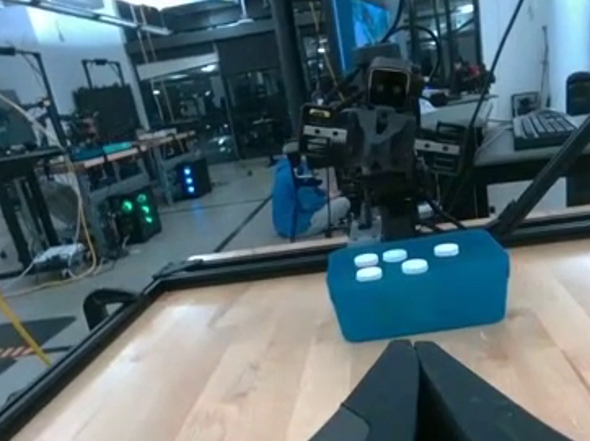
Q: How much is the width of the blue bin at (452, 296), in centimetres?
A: 17.5 cm.
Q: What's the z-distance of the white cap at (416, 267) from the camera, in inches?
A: 21.3 in.
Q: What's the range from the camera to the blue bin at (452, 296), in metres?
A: 0.521 m.
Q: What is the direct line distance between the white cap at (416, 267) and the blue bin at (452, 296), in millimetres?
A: 49 mm.
